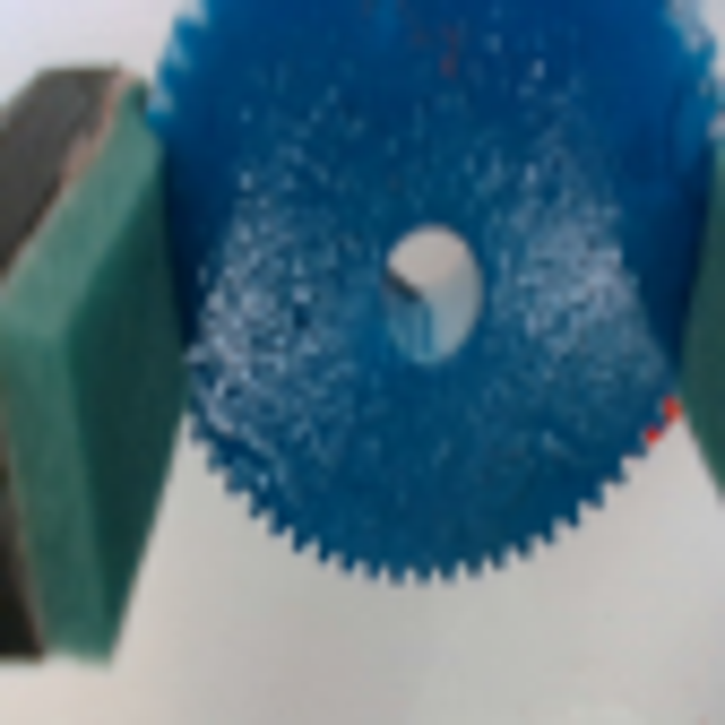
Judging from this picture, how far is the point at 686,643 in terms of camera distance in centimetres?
42.5

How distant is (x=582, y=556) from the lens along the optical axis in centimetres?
38.2

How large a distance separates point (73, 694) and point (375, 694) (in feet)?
0.673

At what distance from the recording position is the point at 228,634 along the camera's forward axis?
391mm

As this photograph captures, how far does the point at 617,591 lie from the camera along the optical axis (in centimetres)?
39.8

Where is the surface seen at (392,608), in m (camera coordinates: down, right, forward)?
(0.151, 0.016, 0.386)

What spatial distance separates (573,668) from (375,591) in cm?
16.6

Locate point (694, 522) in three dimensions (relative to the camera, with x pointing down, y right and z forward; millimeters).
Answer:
(102, 210, 384)

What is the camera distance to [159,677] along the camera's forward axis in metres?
0.400

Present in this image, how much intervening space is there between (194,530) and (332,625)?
108mm

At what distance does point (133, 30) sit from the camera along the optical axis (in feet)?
0.968

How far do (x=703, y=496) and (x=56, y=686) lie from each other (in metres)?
0.441

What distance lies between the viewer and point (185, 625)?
0.386 metres

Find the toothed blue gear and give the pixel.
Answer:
(409,306)

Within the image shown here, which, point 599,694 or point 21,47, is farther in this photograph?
point 599,694

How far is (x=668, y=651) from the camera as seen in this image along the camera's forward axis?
1.399ft
